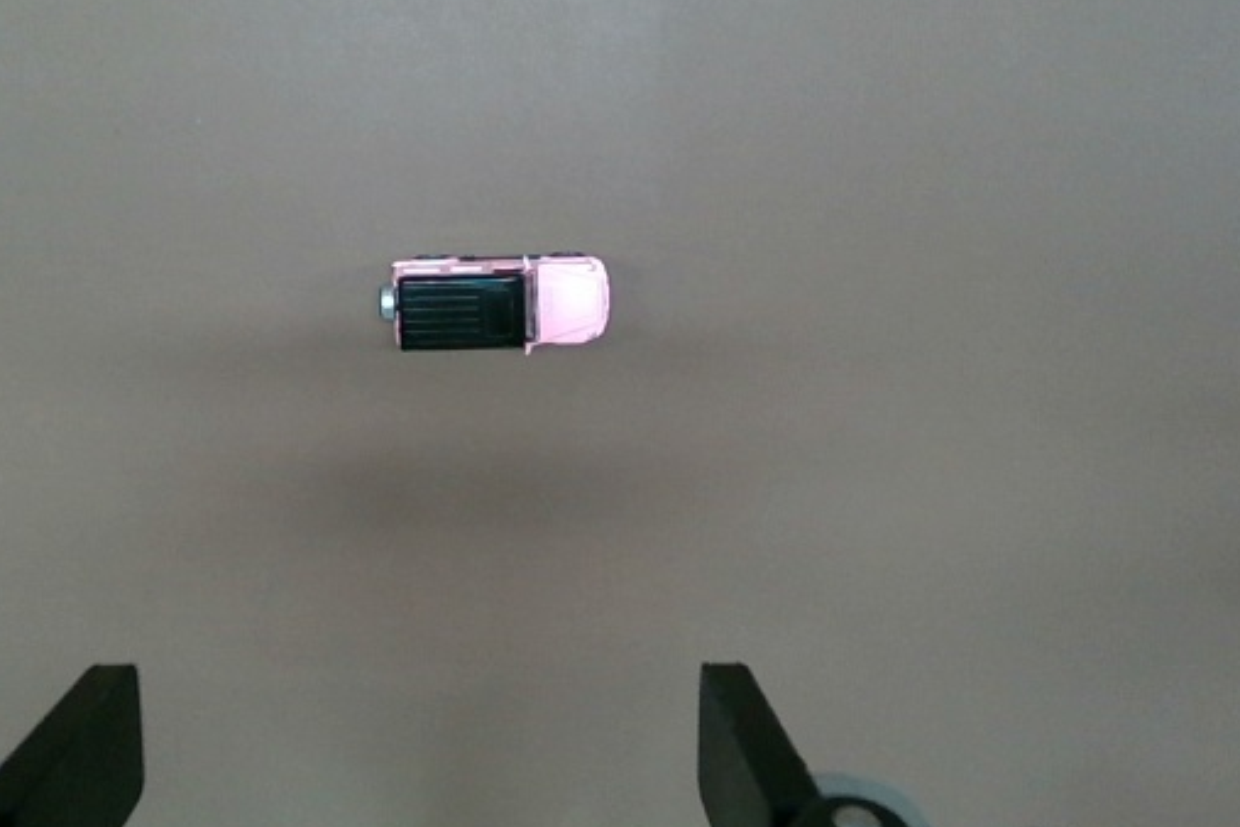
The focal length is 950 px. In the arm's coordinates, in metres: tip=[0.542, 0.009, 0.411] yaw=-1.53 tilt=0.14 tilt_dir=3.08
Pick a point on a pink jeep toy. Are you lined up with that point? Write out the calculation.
Pink jeep toy: pixel (443, 302)
Where the gripper would land: (472, 287)
Gap right in the image ≈ -0.016 m
Gap up in the image ≈ -0.008 m
Image right, in the arm's axes = (cos(yaw), sin(yaw)) = (cos(-1.53), sin(-1.53)) = (0.041, -0.999)
Image up, in the arm's axes = (-sin(yaw), cos(yaw)) = (0.999, 0.041)
Move = gap right × image right + gap up × image up = -0.016 × (0.041, -0.999) + (-0.008) × (0.999, 0.041) = (-0.009, 0.016) m
New position = tip + move = (0.542, 0.009) + (-0.009, 0.016) = (0.533, 0.025) m
Distance to move = √((-0.009)² + 0.016²) = 0.018 m
Lined up (within 0.02 m)? 0.018 < 0.02, so yes
